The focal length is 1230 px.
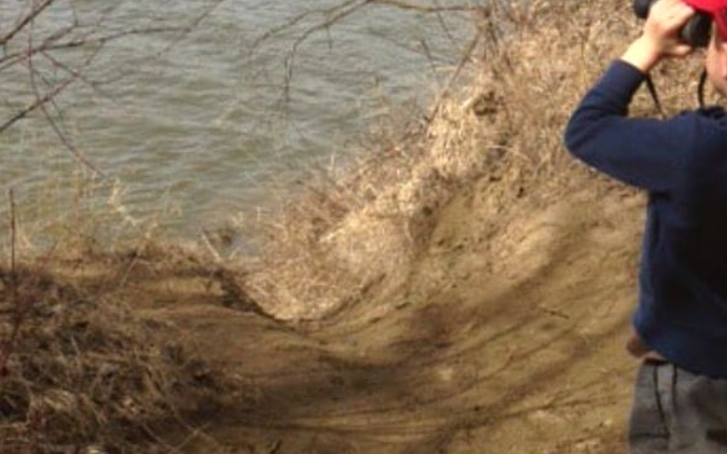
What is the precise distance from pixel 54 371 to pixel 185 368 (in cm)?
49

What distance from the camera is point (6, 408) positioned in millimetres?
3583

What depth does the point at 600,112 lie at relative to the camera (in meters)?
2.26

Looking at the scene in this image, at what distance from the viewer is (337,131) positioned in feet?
31.0

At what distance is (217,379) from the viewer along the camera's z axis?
4.19m

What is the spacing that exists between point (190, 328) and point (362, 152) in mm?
3388

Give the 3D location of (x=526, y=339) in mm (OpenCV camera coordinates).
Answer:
(617, 427, 4611)

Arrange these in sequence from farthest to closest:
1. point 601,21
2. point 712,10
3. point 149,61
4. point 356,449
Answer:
point 149,61, point 601,21, point 356,449, point 712,10

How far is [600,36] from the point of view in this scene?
632 cm

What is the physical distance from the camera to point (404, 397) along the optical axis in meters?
4.36

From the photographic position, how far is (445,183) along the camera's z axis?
20.5 feet

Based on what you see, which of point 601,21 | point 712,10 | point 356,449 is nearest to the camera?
point 712,10

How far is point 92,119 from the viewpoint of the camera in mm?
9650

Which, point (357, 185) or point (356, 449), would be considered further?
point (357, 185)

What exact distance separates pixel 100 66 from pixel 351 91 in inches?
76.9

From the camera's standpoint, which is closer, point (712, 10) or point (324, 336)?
point (712, 10)

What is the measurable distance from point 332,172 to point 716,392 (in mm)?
5763

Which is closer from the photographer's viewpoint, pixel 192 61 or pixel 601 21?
pixel 601 21

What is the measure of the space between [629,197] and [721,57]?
124 inches

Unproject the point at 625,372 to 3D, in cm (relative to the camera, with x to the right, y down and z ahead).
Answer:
(90, 50, 420)

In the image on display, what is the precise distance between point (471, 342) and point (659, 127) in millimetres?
2665

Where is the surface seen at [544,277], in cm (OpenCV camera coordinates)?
(74, 21, 500)

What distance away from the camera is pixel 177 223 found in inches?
346
